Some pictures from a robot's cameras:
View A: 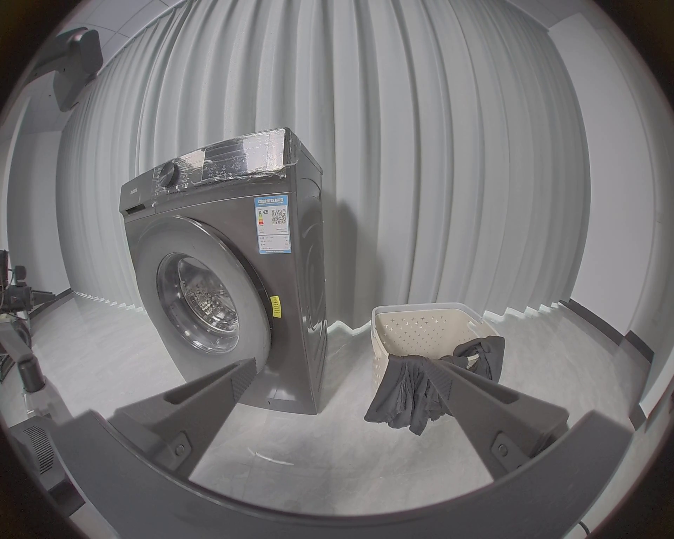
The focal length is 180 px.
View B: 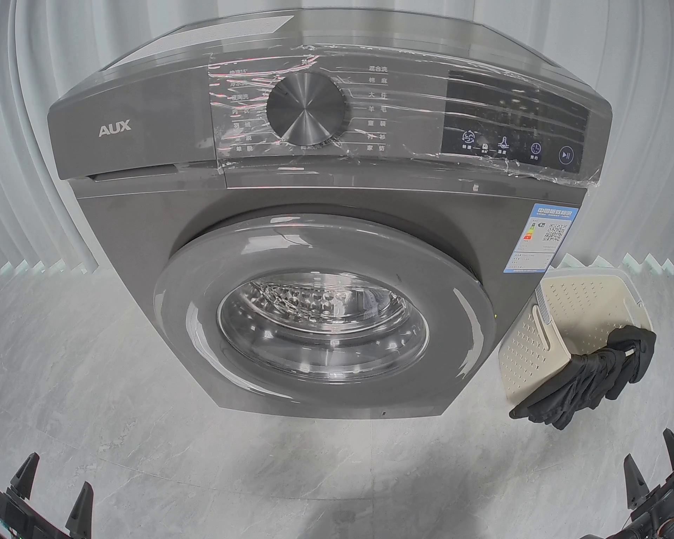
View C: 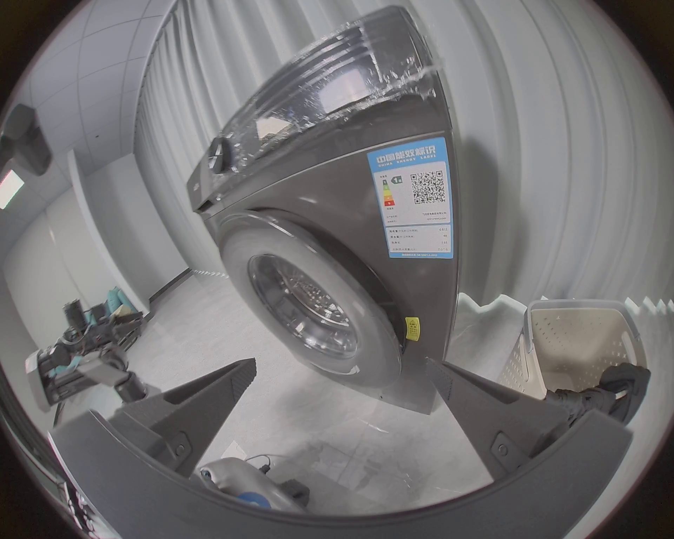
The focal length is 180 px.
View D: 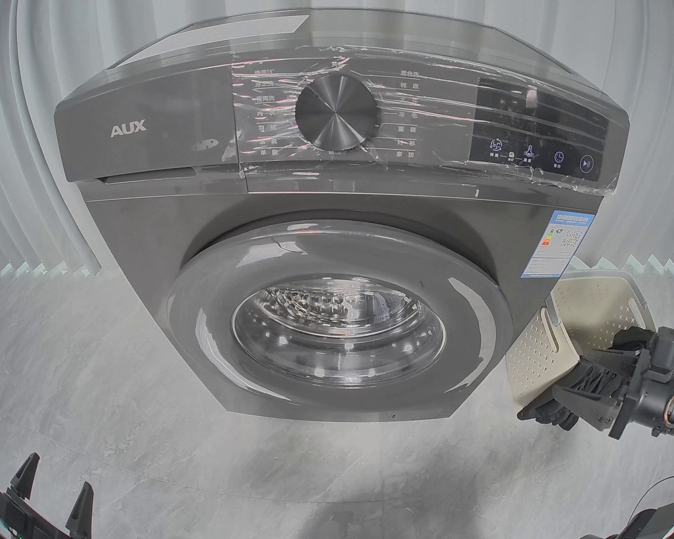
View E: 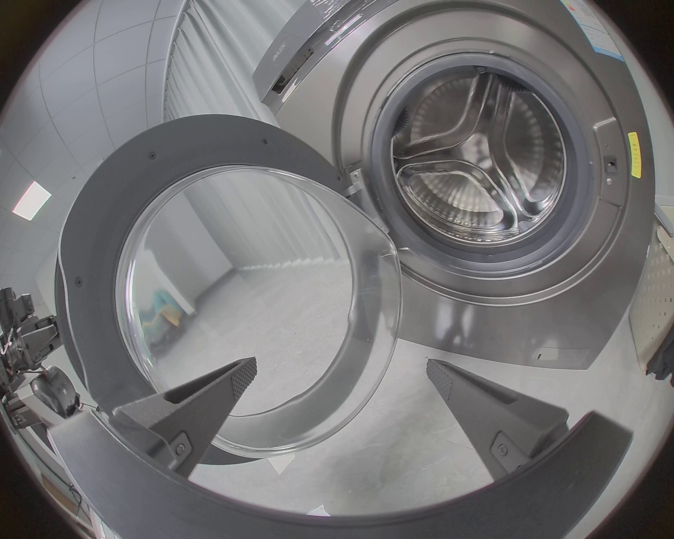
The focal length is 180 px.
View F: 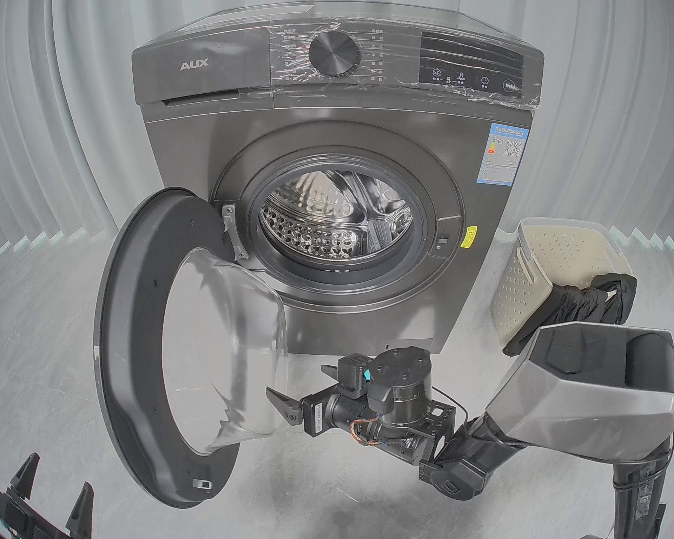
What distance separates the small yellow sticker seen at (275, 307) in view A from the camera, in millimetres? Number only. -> 386
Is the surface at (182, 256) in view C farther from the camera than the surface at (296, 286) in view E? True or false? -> True
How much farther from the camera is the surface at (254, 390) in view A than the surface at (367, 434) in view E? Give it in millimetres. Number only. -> 138
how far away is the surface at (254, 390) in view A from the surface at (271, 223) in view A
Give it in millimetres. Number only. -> 551
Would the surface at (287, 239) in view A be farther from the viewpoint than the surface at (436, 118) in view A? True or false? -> False
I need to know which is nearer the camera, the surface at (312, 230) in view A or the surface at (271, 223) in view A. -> surface at (271, 223) in view A
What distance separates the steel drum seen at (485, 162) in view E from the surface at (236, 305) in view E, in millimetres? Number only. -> 2042
